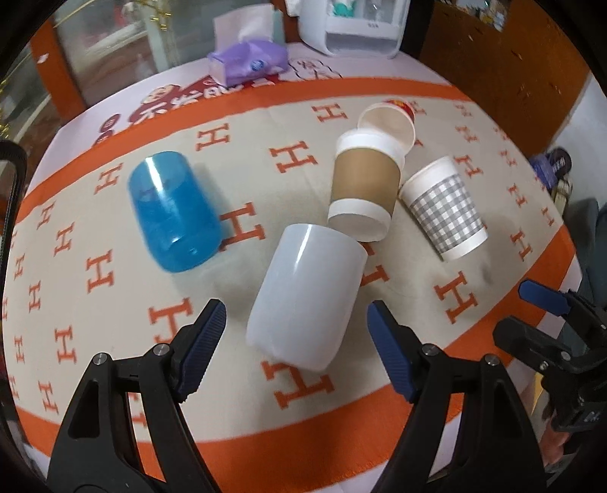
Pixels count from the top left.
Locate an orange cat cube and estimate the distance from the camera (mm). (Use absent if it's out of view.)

absent

Which has the lower depth value, the white cup at (307, 296) or the spot at pixel (108, 313)? (Use absent if it's out of view.)

the white cup at (307, 296)

